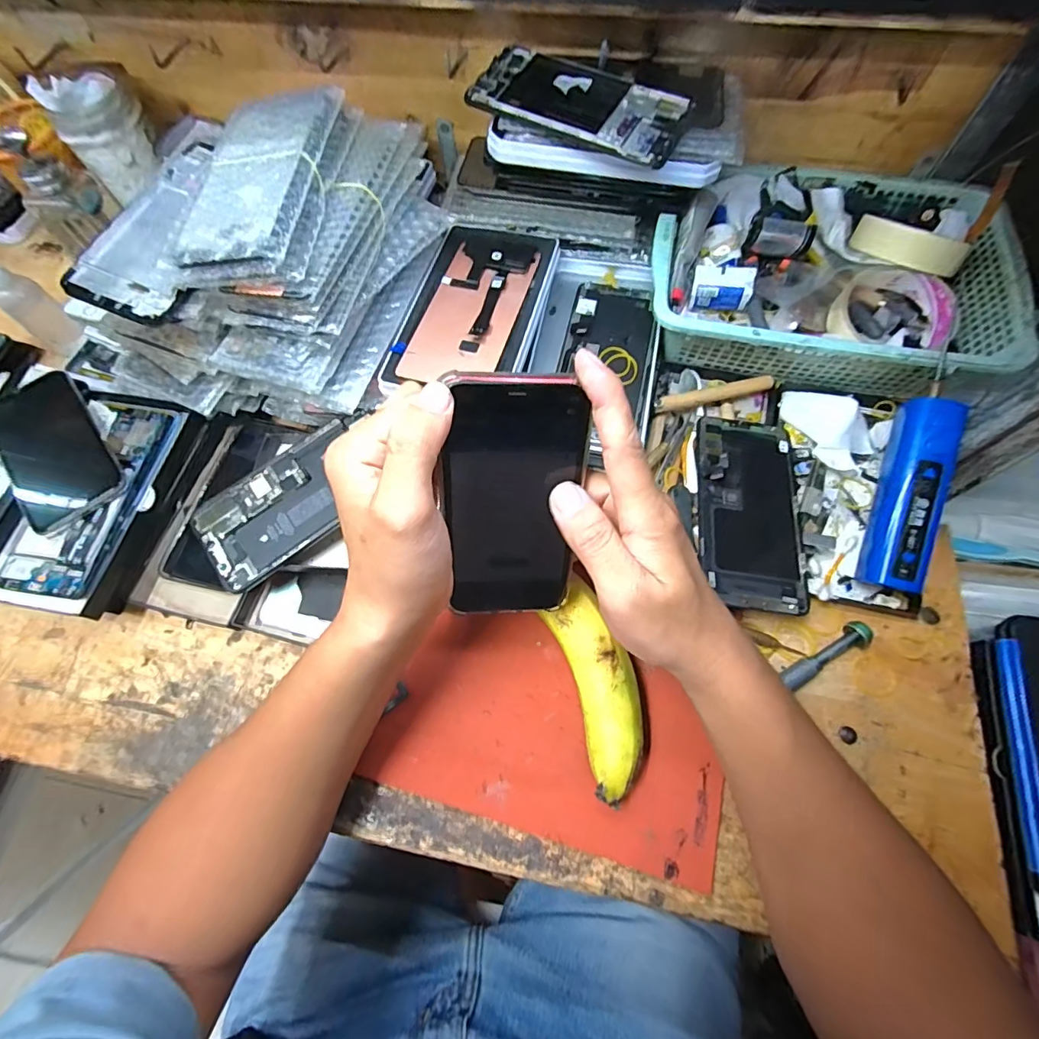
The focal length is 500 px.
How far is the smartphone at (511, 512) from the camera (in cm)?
27.2
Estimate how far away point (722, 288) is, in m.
0.400
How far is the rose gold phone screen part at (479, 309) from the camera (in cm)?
39.7
